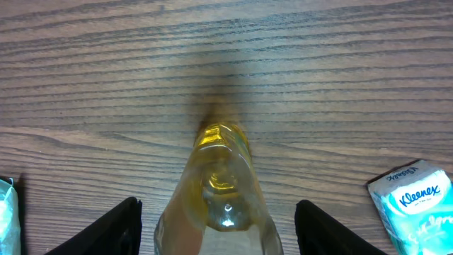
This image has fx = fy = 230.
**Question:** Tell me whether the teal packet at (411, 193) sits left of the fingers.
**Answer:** No

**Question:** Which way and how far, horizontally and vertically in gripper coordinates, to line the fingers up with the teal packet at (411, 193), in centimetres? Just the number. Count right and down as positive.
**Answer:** 14.5, 4.9

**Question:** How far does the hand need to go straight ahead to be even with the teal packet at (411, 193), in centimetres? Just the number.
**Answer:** 6.7

